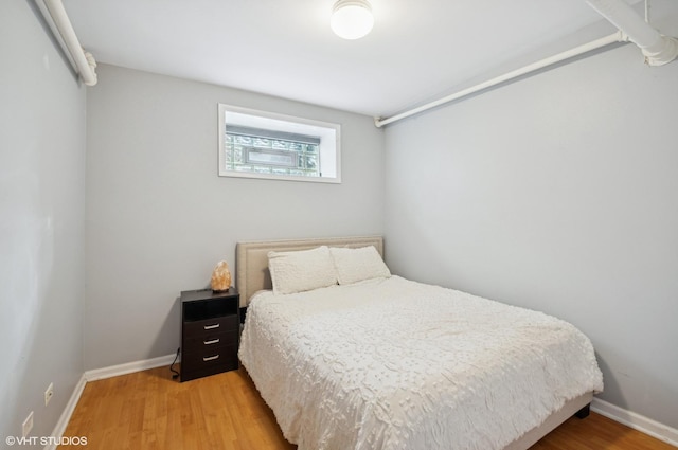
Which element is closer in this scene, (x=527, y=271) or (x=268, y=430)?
(x=268, y=430)

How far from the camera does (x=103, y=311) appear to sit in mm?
2354

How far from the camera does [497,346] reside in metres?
1.51

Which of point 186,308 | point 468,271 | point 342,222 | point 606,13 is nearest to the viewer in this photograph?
point 606,13

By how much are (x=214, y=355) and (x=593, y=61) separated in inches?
134

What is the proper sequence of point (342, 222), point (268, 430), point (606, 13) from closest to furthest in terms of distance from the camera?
1. point (606, 13)
2. point (268, 430)
3. point (342, 222)

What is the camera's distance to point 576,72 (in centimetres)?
203

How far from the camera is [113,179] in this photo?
237cm

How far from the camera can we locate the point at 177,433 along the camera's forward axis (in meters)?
1.75

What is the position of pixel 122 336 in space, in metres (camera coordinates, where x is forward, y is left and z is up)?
(2.42, 1.74, -0.89)

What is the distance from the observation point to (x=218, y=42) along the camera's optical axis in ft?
6.84

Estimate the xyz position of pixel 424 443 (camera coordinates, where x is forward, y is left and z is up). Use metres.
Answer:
(1.07, -0.30, -0.78)

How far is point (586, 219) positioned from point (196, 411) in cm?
286

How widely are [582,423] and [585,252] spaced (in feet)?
3.49

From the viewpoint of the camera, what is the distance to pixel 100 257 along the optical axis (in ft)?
7.66

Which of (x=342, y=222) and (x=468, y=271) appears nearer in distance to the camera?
(x=468, y=271)

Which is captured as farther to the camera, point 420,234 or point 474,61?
point 420,234

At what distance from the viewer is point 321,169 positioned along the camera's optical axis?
3.60 metres

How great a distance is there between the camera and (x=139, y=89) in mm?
2459

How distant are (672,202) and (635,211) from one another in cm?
16

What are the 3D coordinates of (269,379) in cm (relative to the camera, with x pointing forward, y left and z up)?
(188, 43, -97)

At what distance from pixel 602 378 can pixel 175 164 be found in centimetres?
342

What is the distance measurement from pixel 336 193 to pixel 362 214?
17.2 inches
